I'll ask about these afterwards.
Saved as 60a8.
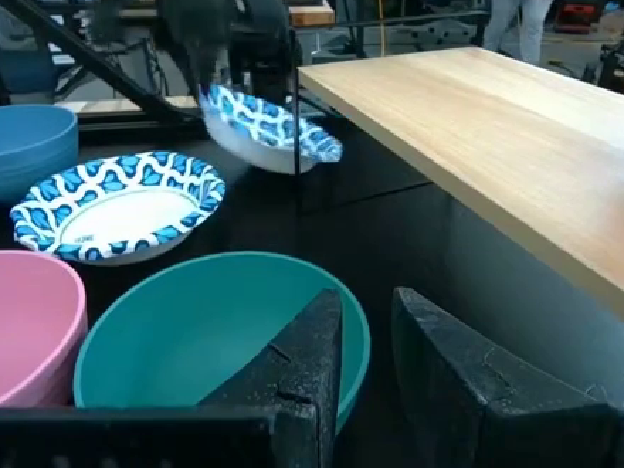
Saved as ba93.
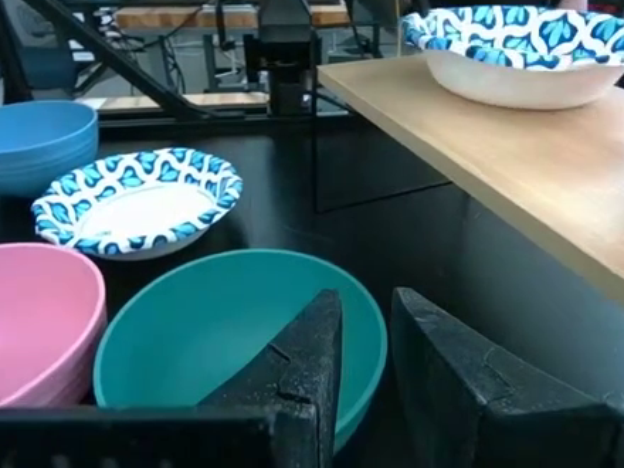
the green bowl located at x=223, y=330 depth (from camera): 12.1 inches
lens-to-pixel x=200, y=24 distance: 61.5 inches
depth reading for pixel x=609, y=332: 13.0 inches
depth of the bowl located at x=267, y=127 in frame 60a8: 22.6 inches
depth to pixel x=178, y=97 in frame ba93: 25.9 inches
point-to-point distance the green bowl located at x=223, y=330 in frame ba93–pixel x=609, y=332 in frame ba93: 11.1 inches
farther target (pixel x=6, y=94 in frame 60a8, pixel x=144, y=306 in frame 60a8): pixel x=6, y=94 in frame 60a8
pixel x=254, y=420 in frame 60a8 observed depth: 1.4 inches
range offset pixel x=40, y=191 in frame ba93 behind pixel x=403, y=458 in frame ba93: 9.2 inches
